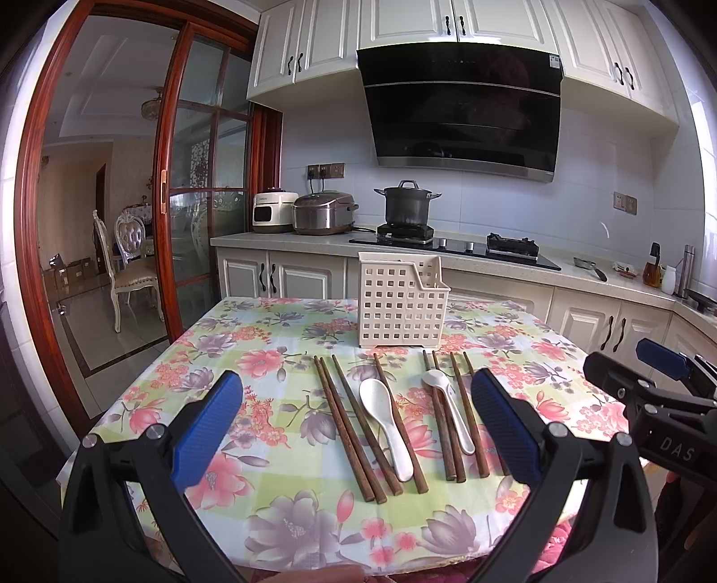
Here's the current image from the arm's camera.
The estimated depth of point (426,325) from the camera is 18 inches.
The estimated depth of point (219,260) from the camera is 52 inches.
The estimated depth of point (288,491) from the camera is 8 inches.
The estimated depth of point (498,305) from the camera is 28 inches.
